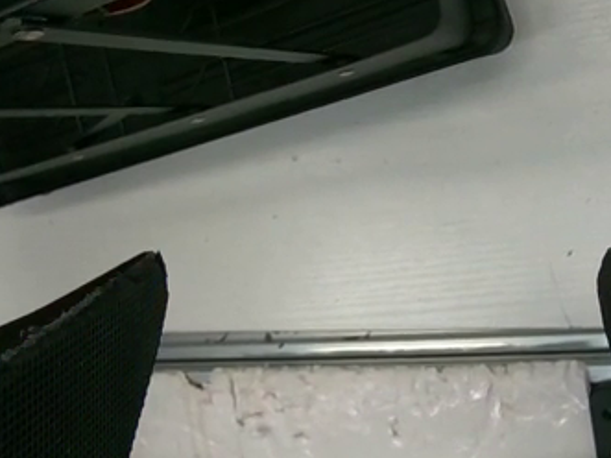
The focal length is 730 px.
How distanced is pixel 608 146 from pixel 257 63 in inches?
8.33

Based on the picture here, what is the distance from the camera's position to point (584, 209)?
38.2 cm

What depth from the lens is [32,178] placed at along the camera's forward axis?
529 millimetres

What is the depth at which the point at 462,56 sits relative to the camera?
378 mm

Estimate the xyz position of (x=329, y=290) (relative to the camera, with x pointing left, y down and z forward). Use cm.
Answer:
(-1.7, 3.9, 47.5)

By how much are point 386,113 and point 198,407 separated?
251 mm

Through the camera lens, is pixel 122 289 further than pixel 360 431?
No

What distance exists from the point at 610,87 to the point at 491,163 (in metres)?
0.078

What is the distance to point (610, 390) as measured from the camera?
0.387m

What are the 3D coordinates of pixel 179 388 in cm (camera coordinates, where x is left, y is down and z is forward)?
(8.8, 11.3, 54.3)

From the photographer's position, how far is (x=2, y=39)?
0.654 feet

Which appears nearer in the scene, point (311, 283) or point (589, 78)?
point (589, 78)

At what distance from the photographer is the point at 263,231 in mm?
495

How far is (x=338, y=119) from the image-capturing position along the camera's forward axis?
454mm

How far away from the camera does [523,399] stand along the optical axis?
0.409 m

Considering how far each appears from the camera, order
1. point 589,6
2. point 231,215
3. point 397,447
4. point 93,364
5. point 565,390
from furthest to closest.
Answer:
point 231,215 → point 397,447 → point 565,390 → point 589,6 → point 93,364

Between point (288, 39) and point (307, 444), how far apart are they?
10.26 inches

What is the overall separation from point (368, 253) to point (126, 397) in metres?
0.332

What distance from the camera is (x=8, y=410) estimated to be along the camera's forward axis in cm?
9.2

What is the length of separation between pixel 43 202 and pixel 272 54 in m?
0.358

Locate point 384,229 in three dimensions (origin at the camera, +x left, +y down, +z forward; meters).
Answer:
(-0.050, 0.000, 0.448)

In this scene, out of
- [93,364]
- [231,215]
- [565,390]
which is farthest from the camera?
[231,215]

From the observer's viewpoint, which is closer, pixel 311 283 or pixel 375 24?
pixel 375 24
